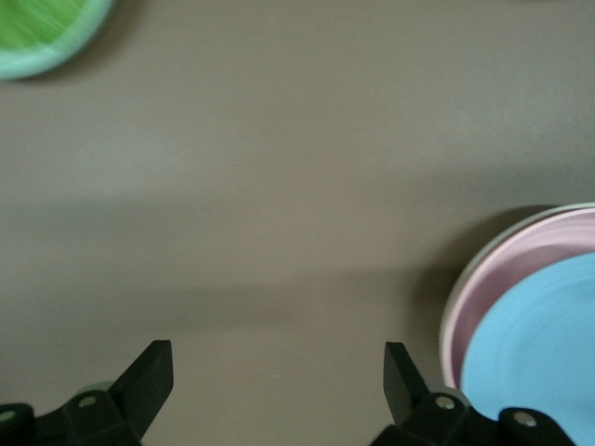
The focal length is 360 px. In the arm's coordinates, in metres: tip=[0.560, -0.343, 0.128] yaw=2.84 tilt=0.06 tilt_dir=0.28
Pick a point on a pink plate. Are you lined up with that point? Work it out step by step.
Pink plate: pixel (559, 234)
Where the gripper would land: (295, 285)
Error right in the image ≈ 0.190 m
Error up in the image ≈ 0.041 m
Image right, in the arm's axes = (cos(yaw), sin(yaw)) = (cos(2.84), sin(2.84)) = (-0.955, 0.297)
Image up, in the arm's axes = (-sin(yaw), cos(yaw)) = (-0.297, -0.955)
Move = error right × image right + error up × image up = 0.190 × (-0.955, 0.297) + 0.041 × (-0.297, -0.955) = (-0.194, 0.017) m
New position = tip + move = (0.560, -0.343) + (-0.194, 0.017) = (0.366, -0.326) m
Distance to move = √((-0.194)² + 0.017²) = 0.195 m
Lined up (within 0.02 m)? 0.195 ≥ 0.02, so no
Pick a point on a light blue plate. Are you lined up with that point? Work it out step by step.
Light blue plate: pixel (530, 357)
Where the gripper would land: (295, 285)
Error right in the image ≈ 0.178 m
Error up in the image ≈ -0.054 m
Image right, in the arm's axes = (cos(yaw), sin(yaw)) = (cos(2.84), sin(2.84)) = (-0.955, 0.297)
Image up, in the arm's axes = (-sin(yaw), cos(yaw)) = (-0.297, -0.955)
Move = error right × image right + error up × image up = 0.178 × (-0.955, 0.297) + (-0.054) × (-0.297, -0.955) = (-0.154, 0.104) m
New position = tip + move = (0.560, -0.343) + (-0.154, 0.104) = (0.406, -0.239) m
Distance to move = √((-0.154)² + 0.104²) = 0.186 m
Lined up (within 0.02 m)? 0.186 ≥ 0.02, so no
